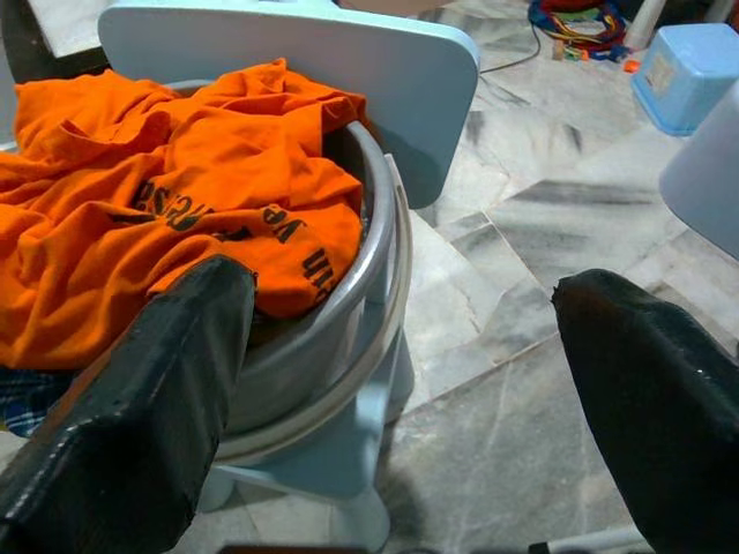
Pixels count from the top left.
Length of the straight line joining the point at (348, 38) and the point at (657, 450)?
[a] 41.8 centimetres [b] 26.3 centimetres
[a]
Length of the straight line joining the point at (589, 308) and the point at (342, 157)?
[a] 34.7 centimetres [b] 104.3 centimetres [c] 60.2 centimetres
[a]
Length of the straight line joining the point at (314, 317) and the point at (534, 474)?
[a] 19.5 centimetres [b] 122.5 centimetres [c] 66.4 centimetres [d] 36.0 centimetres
[c]
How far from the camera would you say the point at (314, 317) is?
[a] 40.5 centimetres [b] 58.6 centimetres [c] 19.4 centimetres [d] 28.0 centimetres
[d]
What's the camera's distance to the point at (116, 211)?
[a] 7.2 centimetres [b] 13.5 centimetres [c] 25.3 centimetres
[c]
